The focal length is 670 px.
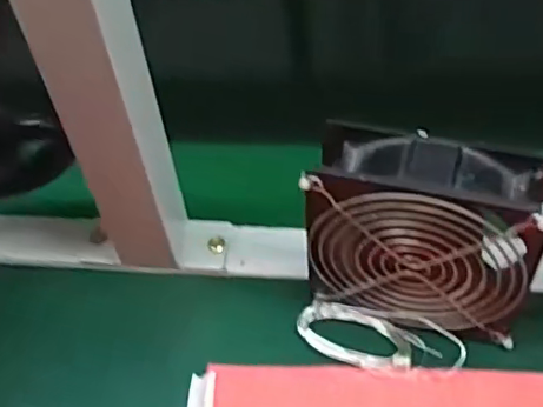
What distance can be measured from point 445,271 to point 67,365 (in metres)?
0.24

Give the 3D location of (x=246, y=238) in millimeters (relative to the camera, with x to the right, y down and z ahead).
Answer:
(-17, 24, 457)

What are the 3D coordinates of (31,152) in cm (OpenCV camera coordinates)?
(-15.6, -3.3, 43.3)

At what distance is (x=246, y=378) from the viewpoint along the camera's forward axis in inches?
14.92

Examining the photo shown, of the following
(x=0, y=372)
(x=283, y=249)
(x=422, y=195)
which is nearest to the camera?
(x=422, y=195)

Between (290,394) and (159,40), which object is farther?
(159,40)

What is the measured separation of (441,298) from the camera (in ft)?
1.21

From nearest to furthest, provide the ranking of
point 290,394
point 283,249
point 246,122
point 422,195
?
point 422,195 < point 290,394 < point 283,249 < point 246,122

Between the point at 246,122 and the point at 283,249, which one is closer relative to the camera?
the point at 283,249

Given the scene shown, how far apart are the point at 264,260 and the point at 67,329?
0.444 feet

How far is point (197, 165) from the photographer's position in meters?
0.65

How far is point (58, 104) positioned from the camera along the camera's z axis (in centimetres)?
33.9

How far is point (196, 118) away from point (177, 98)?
4.0cm

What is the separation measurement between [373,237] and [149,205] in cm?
13.2

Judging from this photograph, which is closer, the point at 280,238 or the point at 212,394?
the point at 212,394

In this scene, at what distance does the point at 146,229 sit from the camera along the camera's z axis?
40.8 centimetres

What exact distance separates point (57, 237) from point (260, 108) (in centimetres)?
54.3

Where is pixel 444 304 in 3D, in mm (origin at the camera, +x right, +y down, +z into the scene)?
(97, 56, 373)

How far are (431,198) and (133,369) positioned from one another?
0.23 meters

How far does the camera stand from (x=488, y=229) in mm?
323

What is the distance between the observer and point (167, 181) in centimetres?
41.4

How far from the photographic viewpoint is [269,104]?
39.07 inches

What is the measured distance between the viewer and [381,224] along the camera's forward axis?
13.47 inches
